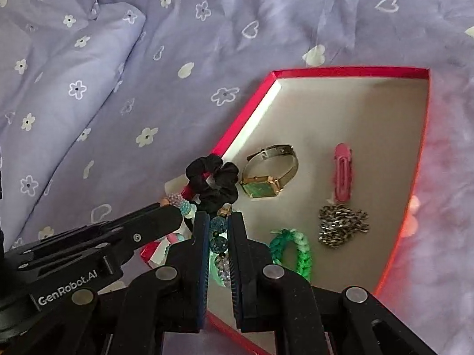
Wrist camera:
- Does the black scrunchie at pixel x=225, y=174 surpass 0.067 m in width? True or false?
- false
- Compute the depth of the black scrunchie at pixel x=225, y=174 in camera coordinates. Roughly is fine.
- Around 28 cm.
